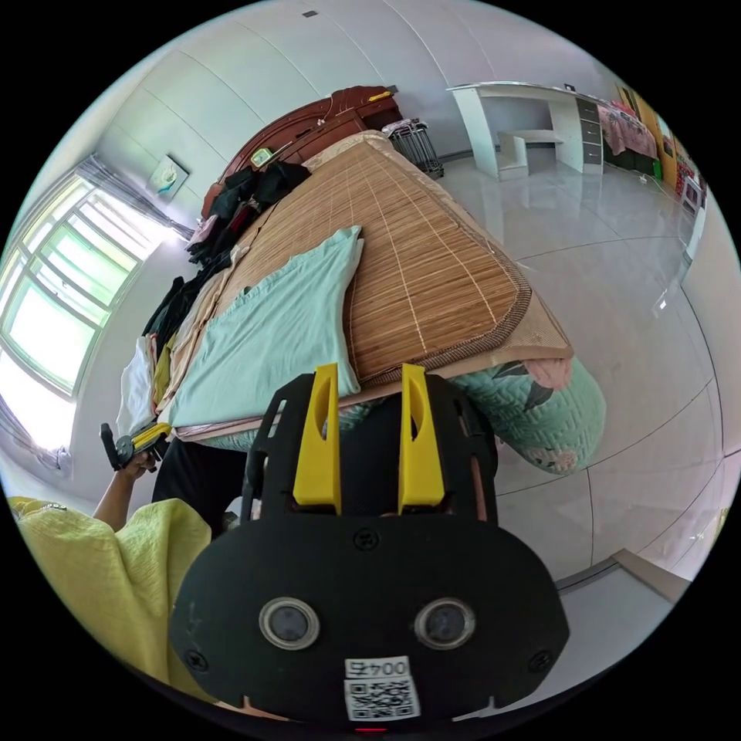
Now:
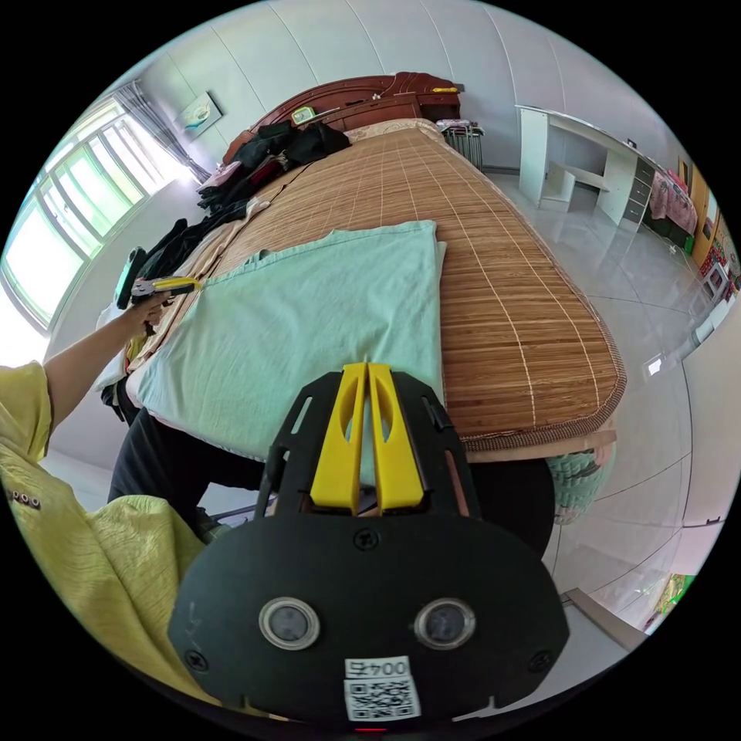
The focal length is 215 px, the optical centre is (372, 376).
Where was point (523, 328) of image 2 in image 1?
[415, 284]
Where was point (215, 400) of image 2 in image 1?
[220, 402]
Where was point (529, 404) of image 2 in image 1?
[417, 338]
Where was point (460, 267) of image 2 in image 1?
[379, 258]
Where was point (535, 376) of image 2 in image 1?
[422, 315]
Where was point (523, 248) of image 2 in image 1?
[434, 223]
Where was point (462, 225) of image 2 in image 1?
[386, 222]
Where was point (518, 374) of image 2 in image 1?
[407, 318]
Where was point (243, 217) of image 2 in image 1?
[229, 265]
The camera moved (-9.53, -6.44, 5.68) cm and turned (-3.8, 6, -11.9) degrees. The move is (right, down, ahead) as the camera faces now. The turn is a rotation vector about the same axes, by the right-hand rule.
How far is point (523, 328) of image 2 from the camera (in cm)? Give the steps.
Same point in image 1: (415, 284)
Lens distortion: too large to triangulate
Estimated depth ≈ 17.1 cm
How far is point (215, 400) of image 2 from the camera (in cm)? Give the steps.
Same point in image 1: (220, 402)
Lens distortion: too large to triangulate
Estimated depth ≈ 23.4 cm
